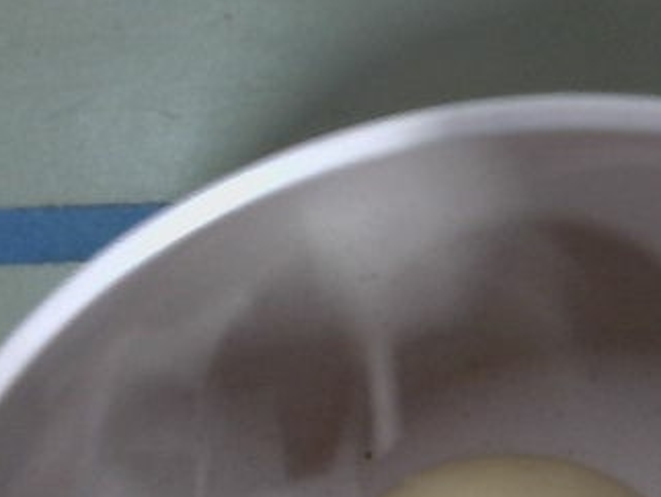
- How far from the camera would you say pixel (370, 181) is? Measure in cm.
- ~13.7 centimetres
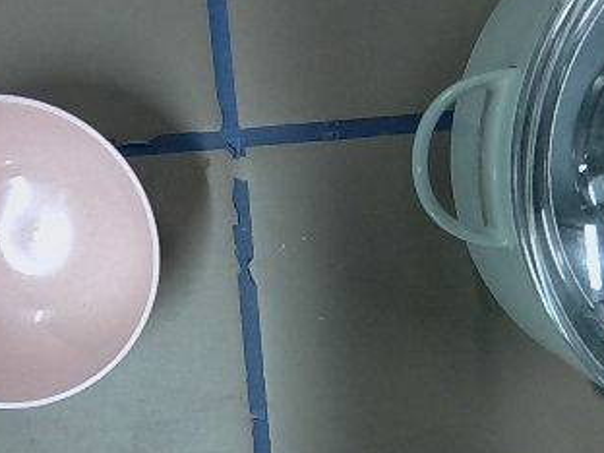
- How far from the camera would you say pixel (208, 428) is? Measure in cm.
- ~50.1 centimetres
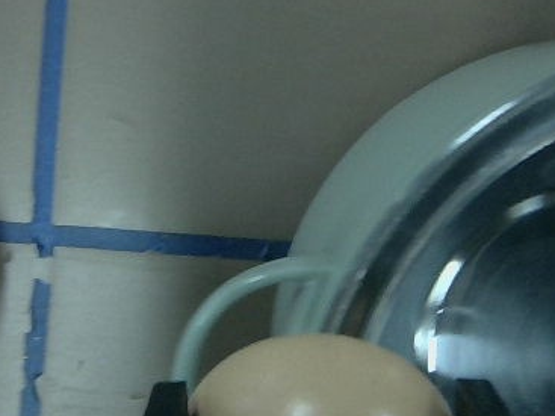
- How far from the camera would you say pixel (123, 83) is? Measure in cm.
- ~31.4 centimetres
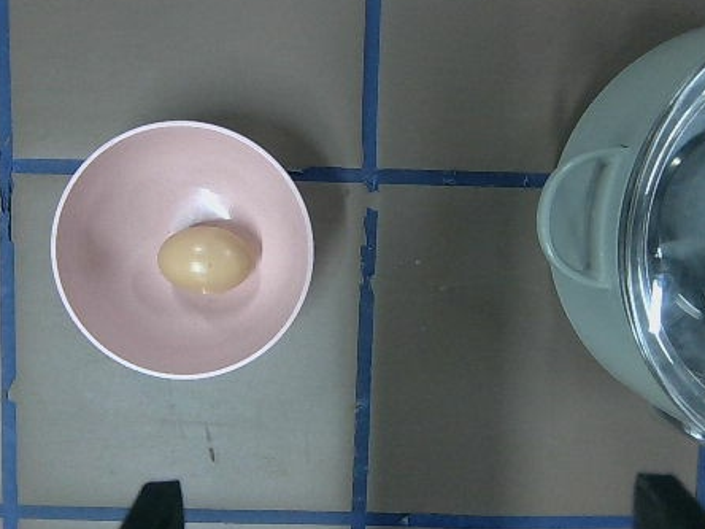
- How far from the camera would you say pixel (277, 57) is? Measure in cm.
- ~47.2 centimetres
